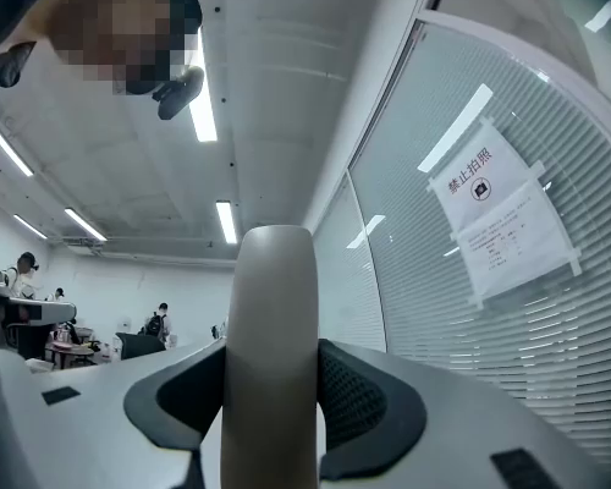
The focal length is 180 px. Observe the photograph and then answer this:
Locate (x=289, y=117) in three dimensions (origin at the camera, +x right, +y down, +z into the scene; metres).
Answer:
(-0.162, -1.603, 2.085)

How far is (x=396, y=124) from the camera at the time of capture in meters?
0.854

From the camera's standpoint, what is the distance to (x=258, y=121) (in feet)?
6.815

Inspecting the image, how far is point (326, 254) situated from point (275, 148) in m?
1.723

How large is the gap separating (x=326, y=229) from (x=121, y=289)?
5.251 m

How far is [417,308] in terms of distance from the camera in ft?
2.363

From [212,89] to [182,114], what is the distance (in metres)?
0.545

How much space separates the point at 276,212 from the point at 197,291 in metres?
2.709

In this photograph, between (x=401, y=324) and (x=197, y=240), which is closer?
(x=401, y=324)

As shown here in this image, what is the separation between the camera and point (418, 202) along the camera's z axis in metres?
0.755

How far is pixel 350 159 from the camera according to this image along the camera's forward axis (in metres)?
1.336

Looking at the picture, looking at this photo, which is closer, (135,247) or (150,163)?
(150,163)

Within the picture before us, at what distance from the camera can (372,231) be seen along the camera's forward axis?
43.30 inches

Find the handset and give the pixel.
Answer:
(271, 361)

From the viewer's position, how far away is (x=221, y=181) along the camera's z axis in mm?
3002

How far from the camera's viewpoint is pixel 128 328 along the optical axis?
2.955 metres

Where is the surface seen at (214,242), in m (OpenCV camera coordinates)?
(-1.855, -0.048, 3.471)
